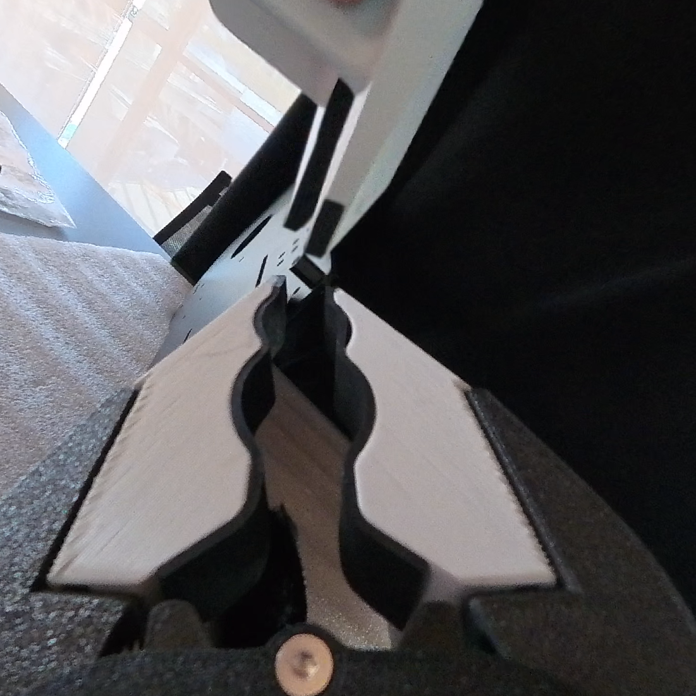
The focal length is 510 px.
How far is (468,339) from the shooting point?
315 mm

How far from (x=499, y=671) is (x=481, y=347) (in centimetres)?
26.7

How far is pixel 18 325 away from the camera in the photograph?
233mm

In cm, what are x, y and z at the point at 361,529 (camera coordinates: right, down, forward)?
(0.2, 2.5, 7.2)

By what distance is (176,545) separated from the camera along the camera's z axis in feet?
0.217

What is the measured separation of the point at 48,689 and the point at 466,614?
0.150 feet

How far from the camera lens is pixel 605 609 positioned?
0.064 m

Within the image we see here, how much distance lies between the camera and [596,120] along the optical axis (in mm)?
257

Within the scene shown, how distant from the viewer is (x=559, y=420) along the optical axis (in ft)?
0.952

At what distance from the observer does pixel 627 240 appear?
26.1 centimetres

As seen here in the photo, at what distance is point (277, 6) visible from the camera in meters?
0.104

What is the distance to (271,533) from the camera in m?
0.234

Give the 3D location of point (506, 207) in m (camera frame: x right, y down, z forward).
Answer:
(0.087, -0.078, 0.288)

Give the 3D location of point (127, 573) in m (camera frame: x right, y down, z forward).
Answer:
(-0.028, 0.028, 0.063)
